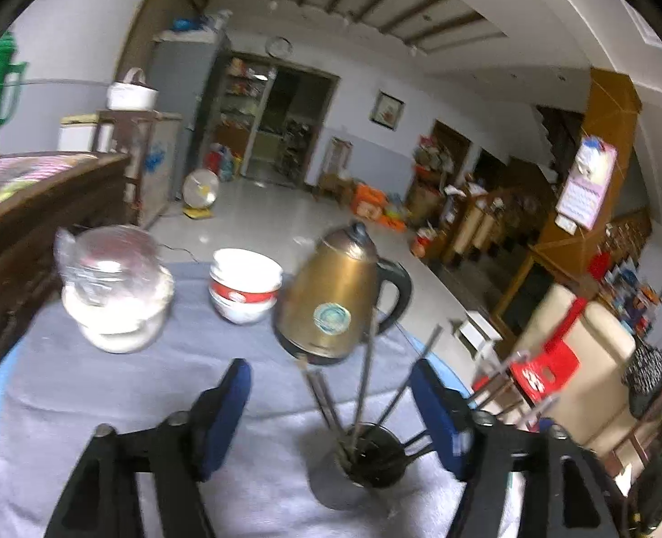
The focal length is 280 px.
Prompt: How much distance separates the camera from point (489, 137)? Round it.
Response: 453 cm, roughly.

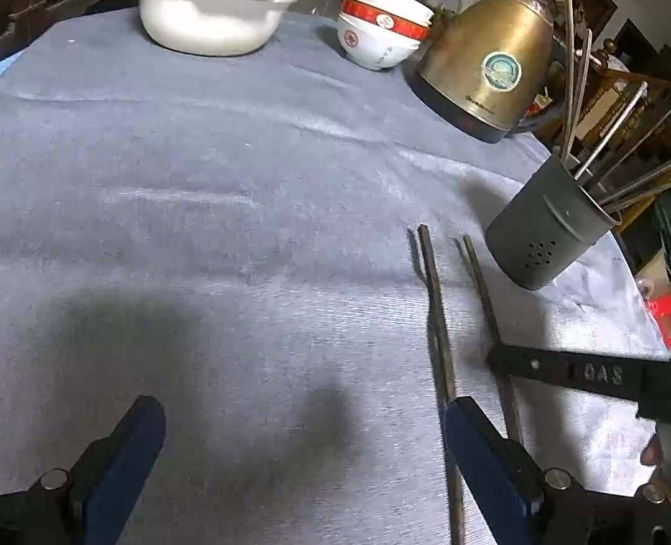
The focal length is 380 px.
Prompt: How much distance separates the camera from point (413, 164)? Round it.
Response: 34 cm, roughly.

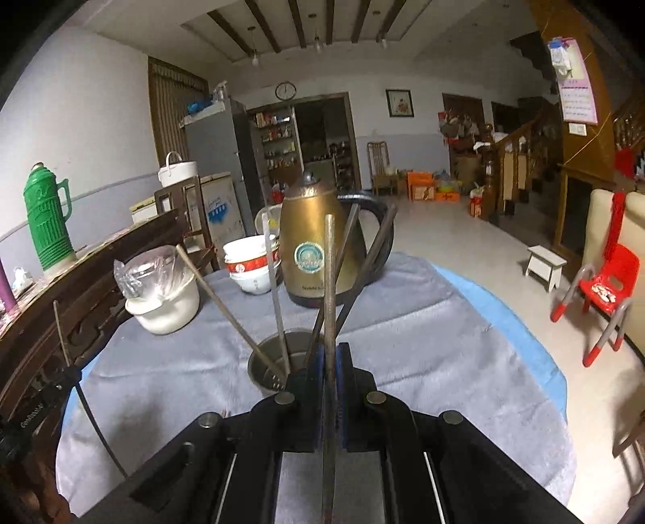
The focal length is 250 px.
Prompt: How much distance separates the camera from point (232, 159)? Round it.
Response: 237 cm, roughly.

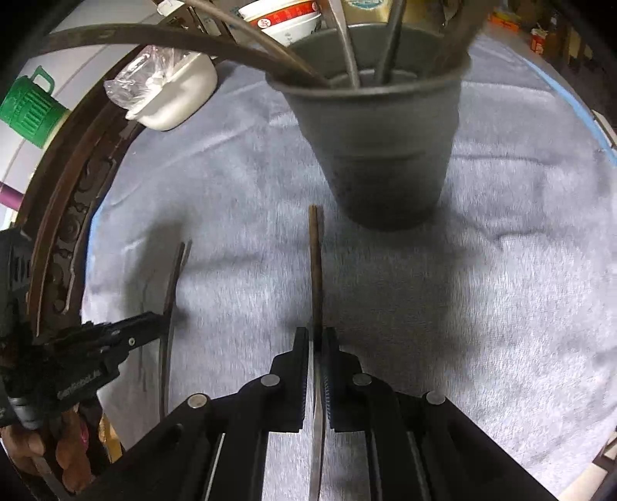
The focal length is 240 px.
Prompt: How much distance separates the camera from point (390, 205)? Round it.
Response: 11 cm, roughly.

